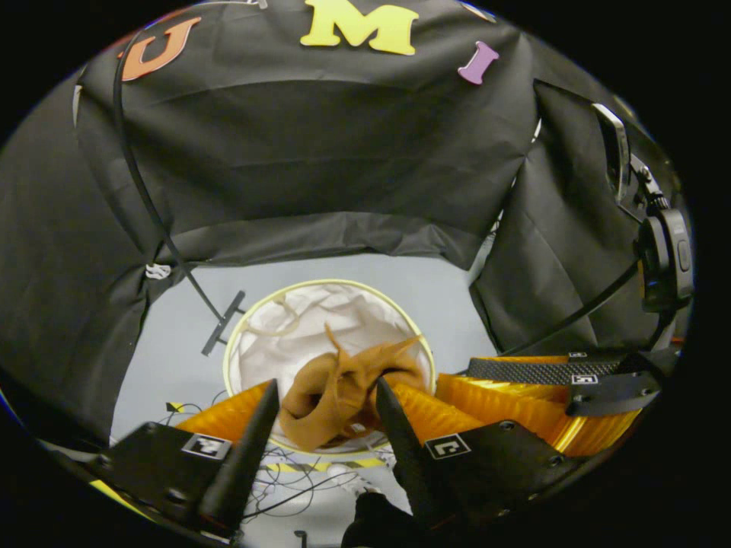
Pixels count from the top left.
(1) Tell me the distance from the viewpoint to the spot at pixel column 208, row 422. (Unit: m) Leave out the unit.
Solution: 0.076
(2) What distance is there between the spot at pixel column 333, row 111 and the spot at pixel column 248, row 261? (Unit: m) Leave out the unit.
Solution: 0.767
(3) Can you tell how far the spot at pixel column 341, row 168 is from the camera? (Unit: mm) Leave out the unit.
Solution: 709
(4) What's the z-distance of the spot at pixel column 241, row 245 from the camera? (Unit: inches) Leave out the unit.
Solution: 36.6
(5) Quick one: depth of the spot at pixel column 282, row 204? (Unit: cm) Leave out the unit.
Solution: 78.9
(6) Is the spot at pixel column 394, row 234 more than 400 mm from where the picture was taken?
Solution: Yes.
